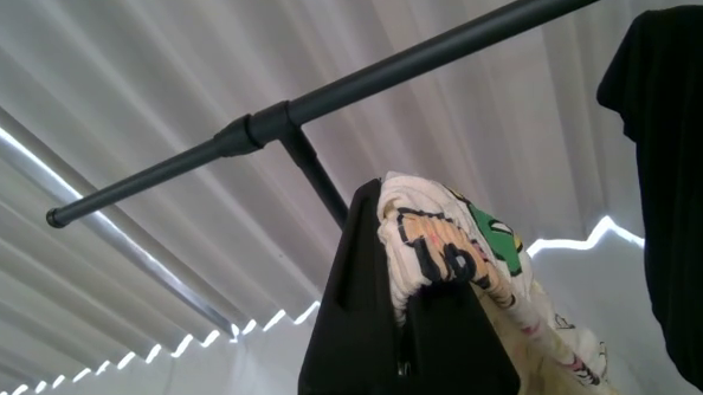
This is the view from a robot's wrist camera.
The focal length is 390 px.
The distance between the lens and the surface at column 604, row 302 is 115.6 cm.
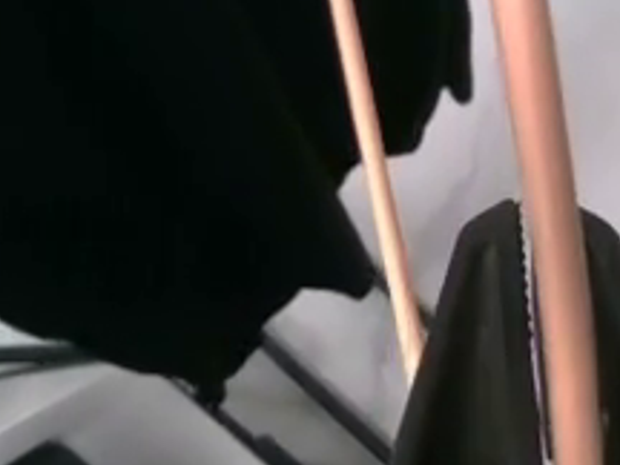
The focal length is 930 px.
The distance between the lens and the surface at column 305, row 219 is 63.5 cm.
